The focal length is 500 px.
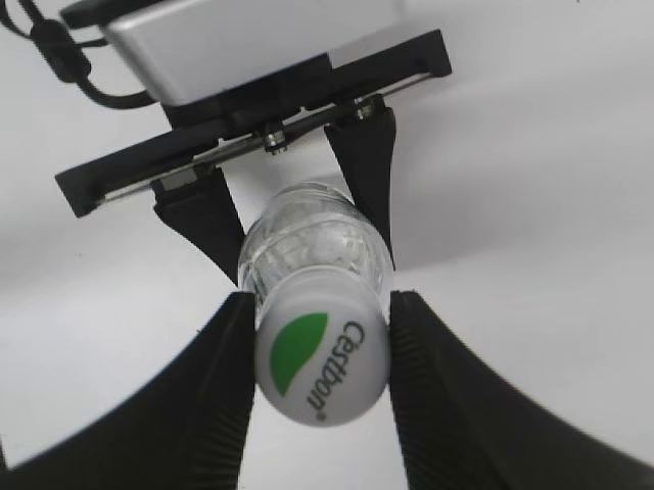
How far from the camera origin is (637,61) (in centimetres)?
28.1

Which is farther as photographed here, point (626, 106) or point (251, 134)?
point (626, 106)

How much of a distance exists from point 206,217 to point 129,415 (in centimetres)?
11.3

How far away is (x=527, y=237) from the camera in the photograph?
0.29 metres

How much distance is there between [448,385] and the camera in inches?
3.11

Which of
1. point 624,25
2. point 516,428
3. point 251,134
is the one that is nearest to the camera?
point 516,428

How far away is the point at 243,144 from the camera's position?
181mm

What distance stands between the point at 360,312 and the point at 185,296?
206 mm

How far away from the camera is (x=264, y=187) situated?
0.931 ft

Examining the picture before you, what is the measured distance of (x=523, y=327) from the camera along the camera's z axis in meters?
0.29

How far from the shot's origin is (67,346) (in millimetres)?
291

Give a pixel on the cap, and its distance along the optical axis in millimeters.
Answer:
(322, 352), 106 millimeters

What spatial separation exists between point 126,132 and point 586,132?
258 millimetres

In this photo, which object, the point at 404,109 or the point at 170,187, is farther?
the point at 404,109

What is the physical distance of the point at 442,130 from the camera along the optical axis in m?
0.28

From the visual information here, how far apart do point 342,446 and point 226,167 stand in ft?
0.58

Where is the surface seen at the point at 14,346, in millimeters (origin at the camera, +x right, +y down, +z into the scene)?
(-181, 69, 291)

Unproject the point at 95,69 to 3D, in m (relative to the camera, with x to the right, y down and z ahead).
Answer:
(-0.127, -0.085, 0.275)
